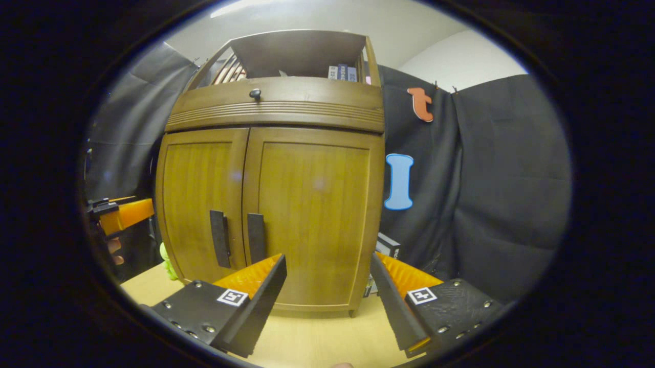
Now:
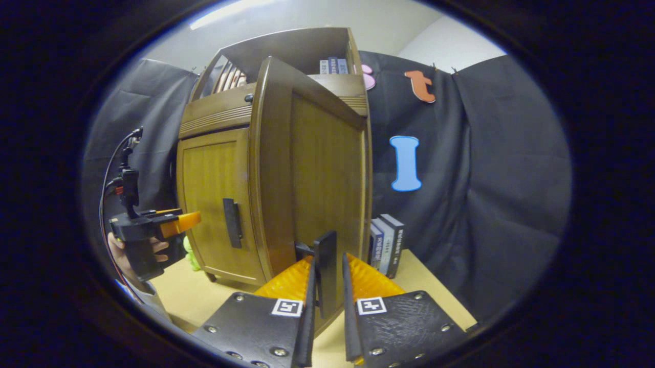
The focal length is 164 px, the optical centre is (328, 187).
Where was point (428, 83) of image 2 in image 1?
[428, 101]
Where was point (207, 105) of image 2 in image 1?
[203, 97]
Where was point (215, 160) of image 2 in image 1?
[203, 161]
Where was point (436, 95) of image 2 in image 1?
[435, 114]
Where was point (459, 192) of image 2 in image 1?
[447, 212]
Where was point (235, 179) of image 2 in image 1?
[225, 187]
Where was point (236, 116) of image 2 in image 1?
[235, 113]
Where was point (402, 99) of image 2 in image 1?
[402, 117]
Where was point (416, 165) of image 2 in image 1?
[409, 184]
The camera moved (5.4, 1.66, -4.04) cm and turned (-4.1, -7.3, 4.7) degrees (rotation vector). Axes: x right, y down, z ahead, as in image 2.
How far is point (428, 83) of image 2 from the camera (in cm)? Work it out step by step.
Same point in image 1: (428, 101)
Lens distortion: too large to triangulate
Depth: about 69.8 cm
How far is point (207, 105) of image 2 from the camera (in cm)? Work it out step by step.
Same point in image 1: (203, 97)
Lens distortion: too large to triangulate
Depth: about 33.7 cm
